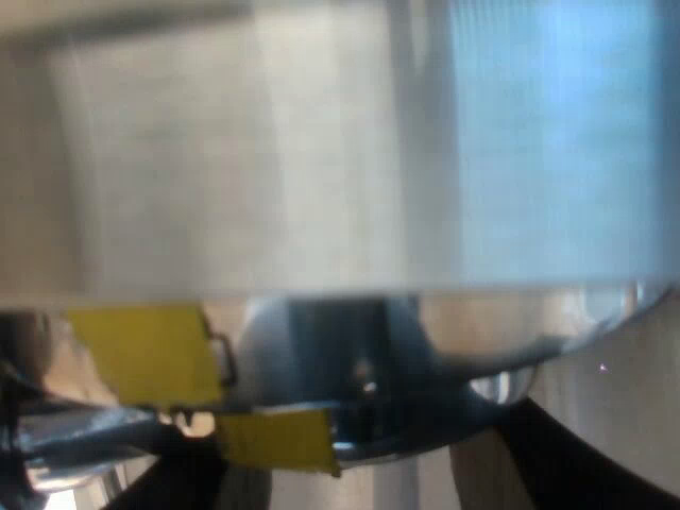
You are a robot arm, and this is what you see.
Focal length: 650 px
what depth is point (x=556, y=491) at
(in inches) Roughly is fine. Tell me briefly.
Close to 3 in.

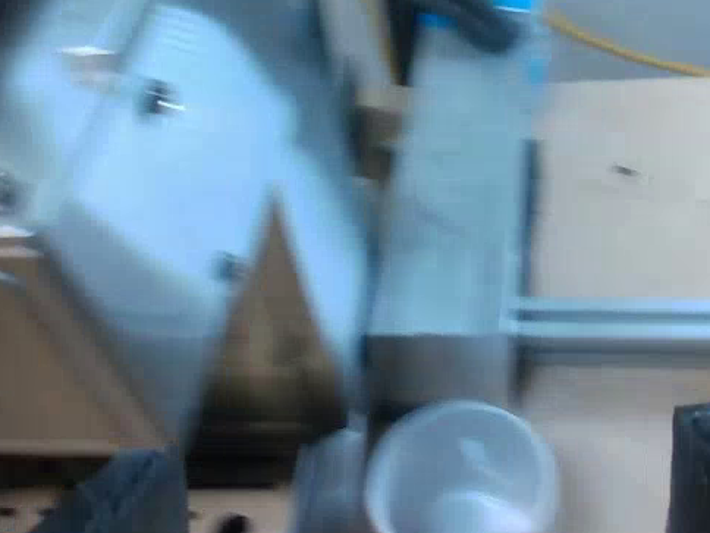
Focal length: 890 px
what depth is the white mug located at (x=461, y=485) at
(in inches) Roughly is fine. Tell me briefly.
Close to 17 in.

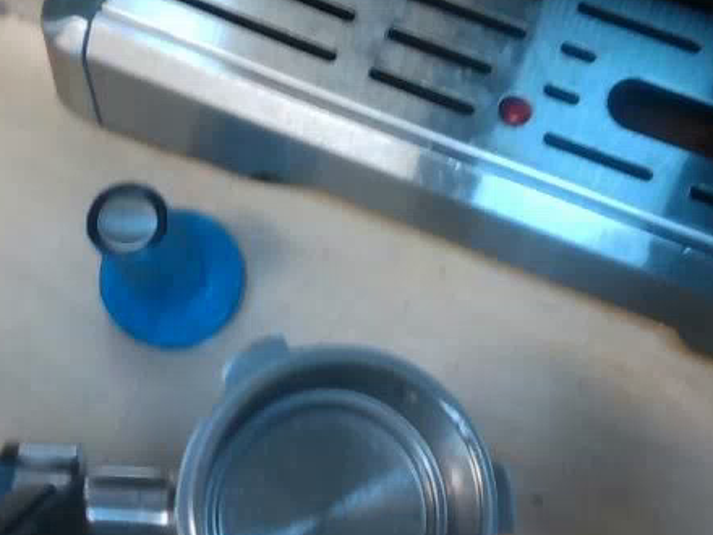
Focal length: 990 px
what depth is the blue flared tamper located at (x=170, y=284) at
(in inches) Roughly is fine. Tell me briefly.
Close to 13 in.

